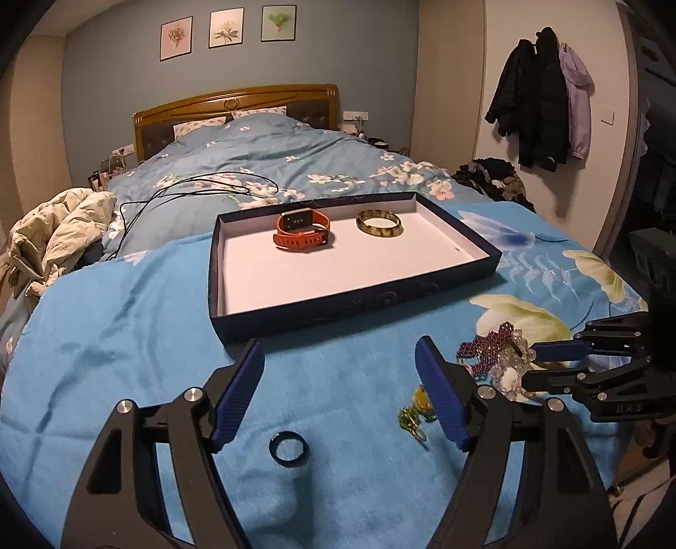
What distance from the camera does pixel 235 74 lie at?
1.584m

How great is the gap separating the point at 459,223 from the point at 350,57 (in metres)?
2.397

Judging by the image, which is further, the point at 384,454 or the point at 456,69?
the point at 456,69

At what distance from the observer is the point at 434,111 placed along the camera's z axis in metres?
1.992

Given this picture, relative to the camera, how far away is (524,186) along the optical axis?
4.459ft

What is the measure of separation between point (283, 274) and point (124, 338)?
0.176 m

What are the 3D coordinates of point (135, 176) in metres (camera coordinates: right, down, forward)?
(-1.147, -0.549, 1.055)

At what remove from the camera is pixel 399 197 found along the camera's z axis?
1.261 feet

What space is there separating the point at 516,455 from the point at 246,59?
255.8 centimetres

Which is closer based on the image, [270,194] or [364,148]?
[270,194]

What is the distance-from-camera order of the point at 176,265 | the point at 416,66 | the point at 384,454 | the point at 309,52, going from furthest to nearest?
the point at 416,66, the point at 309,52, the point at 176,265, the point at 384,454

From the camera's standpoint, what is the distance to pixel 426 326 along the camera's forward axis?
0.211 meters

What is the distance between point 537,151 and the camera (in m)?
1.022

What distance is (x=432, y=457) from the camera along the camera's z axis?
12.2 cm

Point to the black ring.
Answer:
(290, 450)

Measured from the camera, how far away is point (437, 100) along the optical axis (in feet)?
6.228

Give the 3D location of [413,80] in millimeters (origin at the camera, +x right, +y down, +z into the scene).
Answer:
(759, -1974, 2046)

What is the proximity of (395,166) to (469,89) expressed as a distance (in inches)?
57.79
